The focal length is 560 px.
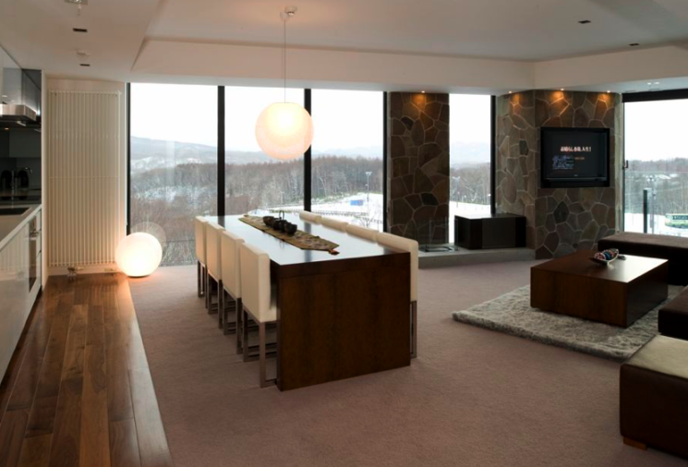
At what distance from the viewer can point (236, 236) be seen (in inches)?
161

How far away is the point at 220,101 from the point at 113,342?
4.05 metres

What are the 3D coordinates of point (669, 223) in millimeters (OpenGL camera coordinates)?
(4648, 139, -7925)

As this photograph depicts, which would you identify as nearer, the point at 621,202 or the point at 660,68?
the point at 660,68

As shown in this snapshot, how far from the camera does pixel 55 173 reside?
250 inches

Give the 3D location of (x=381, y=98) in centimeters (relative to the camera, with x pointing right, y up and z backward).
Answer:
(54, 192, -789)

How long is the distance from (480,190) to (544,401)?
5.70m

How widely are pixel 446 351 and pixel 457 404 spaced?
88 cm

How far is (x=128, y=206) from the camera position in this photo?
709 cm

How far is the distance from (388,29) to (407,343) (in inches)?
132

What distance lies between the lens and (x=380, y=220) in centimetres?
800

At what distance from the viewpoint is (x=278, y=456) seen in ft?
8.46

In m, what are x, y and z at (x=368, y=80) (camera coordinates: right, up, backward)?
(0.29, 1.85, -6.74)

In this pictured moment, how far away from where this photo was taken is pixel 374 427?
9.32 ft

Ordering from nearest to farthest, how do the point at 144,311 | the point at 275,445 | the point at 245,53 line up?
1. the point at 275,445
2. the point at 144,311
3. the point at 245,53

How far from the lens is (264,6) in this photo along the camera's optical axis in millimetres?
4741

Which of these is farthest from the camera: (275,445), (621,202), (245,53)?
(621,202)

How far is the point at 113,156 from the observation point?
258 inches

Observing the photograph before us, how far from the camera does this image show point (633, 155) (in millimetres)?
8225

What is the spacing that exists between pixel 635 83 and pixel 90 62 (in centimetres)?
641

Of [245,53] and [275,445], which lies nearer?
[275,445]

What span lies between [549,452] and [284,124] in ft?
10.9

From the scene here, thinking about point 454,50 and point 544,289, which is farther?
point 454,50
